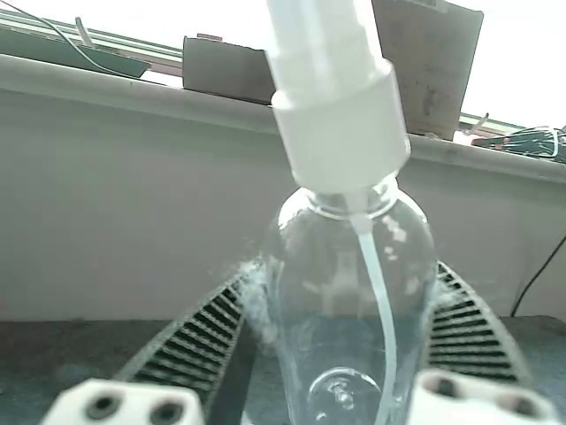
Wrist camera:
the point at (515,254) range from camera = 65 centimeters
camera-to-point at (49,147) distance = 40 centimeters
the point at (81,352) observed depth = 40 centimeters
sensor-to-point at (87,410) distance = 7 centimeters
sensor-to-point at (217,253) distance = 48 centimeters
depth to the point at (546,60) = 107 centimeters
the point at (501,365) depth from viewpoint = 8 centimeters
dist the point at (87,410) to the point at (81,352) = 37 centimeters
